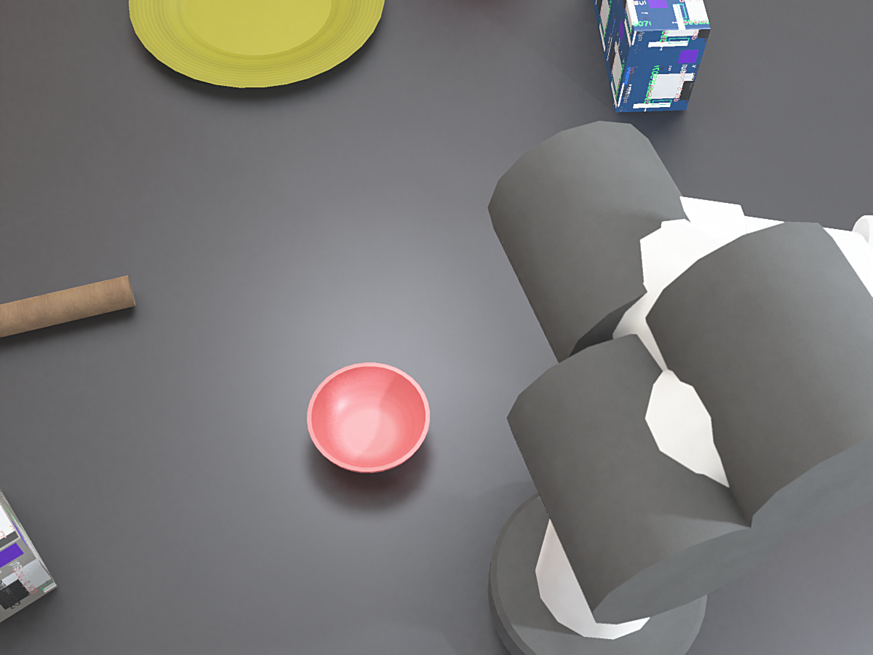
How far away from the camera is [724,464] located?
22.09 inches

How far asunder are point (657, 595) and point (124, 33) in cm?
74.0

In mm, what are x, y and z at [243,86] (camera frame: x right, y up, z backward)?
(-171, 213, -1011)

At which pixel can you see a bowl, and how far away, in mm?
(368, 417), 851 mm

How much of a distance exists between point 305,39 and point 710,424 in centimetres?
63.9

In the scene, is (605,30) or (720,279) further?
(605,30)

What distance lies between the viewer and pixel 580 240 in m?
0.636

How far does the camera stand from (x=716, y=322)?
55.9 centimetres

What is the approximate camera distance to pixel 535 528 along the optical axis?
774 mm

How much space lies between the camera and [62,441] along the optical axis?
2.751 feet

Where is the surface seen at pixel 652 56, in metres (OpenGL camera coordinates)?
(0.183, 0.230, -0.968)

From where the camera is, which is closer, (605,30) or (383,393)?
(383,393)

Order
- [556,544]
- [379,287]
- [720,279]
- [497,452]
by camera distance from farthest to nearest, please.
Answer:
[379,287]
[497,452]
[556,544]
[720,279]

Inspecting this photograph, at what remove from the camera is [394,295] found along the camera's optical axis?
3.001 ft

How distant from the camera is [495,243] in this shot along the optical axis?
94.4 centimetres

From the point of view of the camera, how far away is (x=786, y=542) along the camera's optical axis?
2.660ft

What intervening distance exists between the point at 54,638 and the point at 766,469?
489 millimetres

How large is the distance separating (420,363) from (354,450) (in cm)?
9.1
